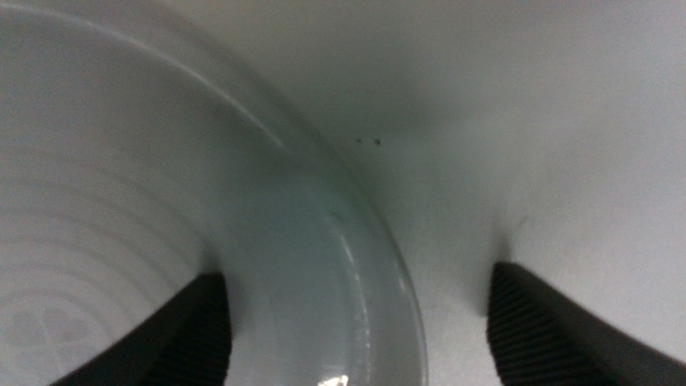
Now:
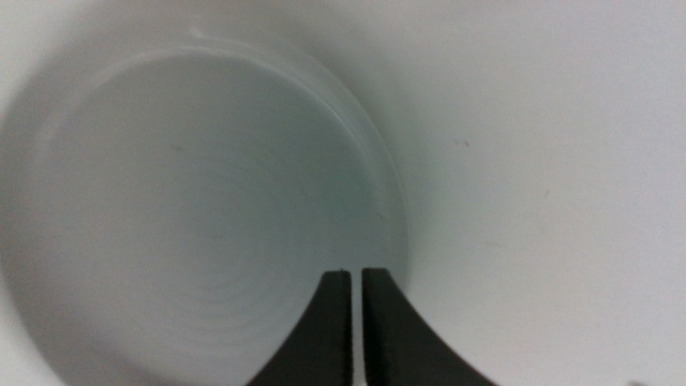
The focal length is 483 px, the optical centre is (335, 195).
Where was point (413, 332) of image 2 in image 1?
on the gripper
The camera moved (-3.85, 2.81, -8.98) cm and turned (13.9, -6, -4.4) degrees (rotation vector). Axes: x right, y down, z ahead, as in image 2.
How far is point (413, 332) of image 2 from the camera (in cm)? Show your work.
Same point in image 1: it moves with the camera, so can't triangulate
Estimated depth ≈ 9.4 cm
